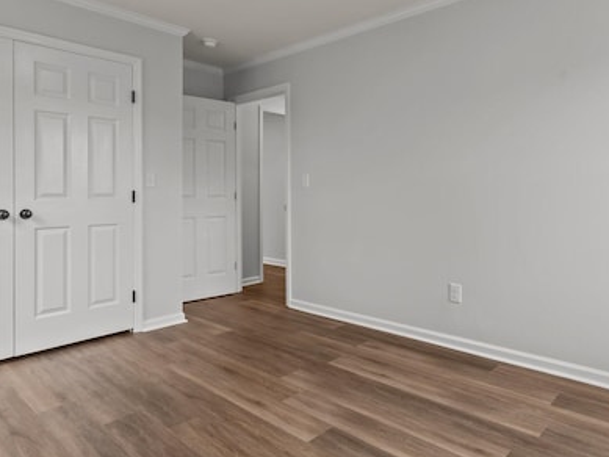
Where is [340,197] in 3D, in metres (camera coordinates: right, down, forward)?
(0.32, -0.28, 3.91)

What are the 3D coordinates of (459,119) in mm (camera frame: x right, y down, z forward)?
(1102, -777, 3073)

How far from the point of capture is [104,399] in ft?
8.08

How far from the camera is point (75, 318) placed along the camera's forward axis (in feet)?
10.8

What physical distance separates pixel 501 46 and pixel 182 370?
2.93 m

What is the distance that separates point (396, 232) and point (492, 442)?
1.74 m

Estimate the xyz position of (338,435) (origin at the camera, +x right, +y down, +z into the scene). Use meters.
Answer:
(0.16, 0.93, 2.09)

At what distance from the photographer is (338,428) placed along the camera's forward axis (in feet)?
7.07

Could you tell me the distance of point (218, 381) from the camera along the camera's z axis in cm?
268

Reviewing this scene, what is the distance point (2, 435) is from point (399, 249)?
2644mm

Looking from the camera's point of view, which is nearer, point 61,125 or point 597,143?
point 597,143

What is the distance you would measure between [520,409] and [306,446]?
114 cm

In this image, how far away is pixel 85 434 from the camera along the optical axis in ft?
6.98

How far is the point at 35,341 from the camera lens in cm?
311

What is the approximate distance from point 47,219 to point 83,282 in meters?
0.53

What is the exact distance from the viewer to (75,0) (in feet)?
10.1

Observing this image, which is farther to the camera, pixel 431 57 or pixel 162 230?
pixel 162 230

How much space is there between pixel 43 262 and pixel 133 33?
186cm

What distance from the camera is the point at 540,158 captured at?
272 cm

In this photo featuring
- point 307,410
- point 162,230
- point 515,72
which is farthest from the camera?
point 162,230

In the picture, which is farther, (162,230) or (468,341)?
(162,230)

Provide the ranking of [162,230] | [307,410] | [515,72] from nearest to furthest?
[307,410] < [515,72] < [162,230]

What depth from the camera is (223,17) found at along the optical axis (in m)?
3.46
